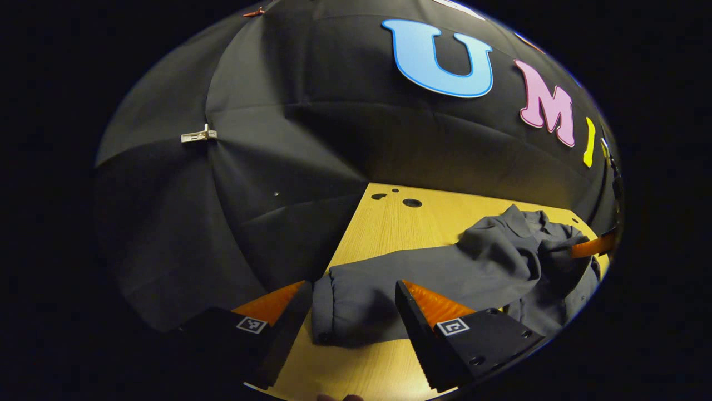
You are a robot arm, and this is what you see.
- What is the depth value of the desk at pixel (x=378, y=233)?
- About 33.9 centimeters from the camera.
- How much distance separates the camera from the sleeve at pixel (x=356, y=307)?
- Roughly 16.1 centimeters.
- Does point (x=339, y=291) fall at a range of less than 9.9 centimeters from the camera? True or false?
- False
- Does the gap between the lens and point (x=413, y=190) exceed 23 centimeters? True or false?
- True
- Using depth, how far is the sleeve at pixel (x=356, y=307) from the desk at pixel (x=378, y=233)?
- Straight line: 19.2 centimeters.
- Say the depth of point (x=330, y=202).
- It's roughly 56.1 centimeters from the lens.
